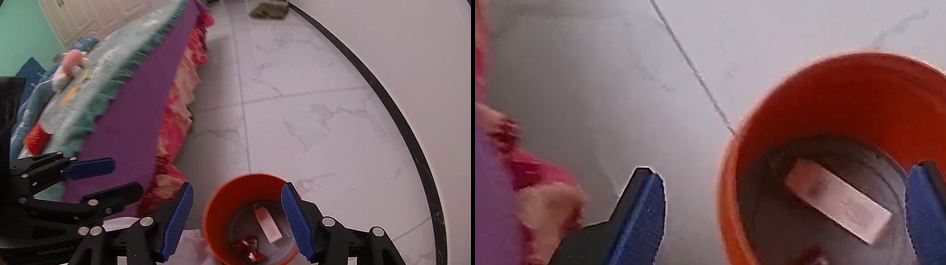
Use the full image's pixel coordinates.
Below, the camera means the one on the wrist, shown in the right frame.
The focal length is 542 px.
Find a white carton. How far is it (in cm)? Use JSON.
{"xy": [837, 205], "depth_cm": 57.2}
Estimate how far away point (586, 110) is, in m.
0.671
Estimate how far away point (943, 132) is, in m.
0.465
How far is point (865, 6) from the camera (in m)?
0.762
